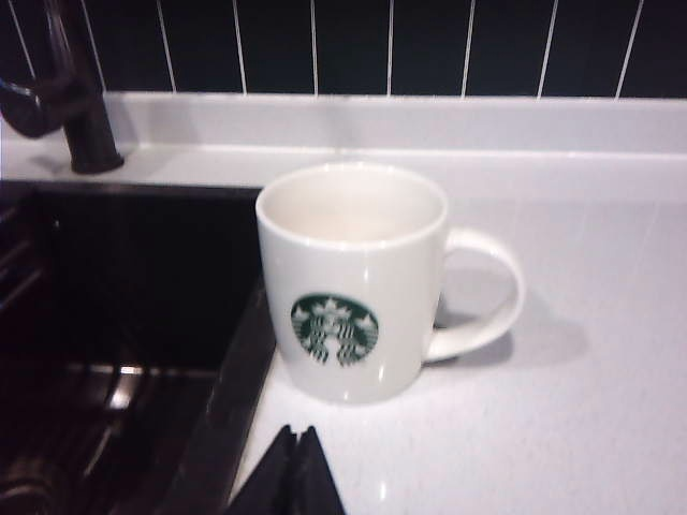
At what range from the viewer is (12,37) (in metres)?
0.526

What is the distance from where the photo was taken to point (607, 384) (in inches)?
9.65

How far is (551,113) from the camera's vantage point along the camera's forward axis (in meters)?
0.500

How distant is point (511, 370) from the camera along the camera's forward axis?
0.253 metres

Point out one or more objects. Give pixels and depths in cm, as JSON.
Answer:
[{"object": "white counter", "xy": [601, 428], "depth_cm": 22.2}, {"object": "mug", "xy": [354, 290], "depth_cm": 19.4}, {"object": "sink", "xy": [129, 290], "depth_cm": 47.9}]

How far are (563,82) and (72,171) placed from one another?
0.502 metres

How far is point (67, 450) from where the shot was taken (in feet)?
1.418

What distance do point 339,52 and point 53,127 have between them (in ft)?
0.907

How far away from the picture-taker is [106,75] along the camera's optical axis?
0.537m

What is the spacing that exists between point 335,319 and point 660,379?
0.173 m

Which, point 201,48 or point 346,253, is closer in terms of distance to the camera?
point 346,253

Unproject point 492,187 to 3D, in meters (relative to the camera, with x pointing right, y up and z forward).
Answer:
(0.133, 0.064, 0.456)

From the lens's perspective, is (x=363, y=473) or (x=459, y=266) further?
(x=459, y=266)

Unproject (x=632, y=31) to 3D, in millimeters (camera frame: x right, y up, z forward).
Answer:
(271, 215, 468)

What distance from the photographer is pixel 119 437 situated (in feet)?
1.448

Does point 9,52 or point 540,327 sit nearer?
point 540,327

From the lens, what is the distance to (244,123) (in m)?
0.534

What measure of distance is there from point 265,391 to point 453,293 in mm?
135
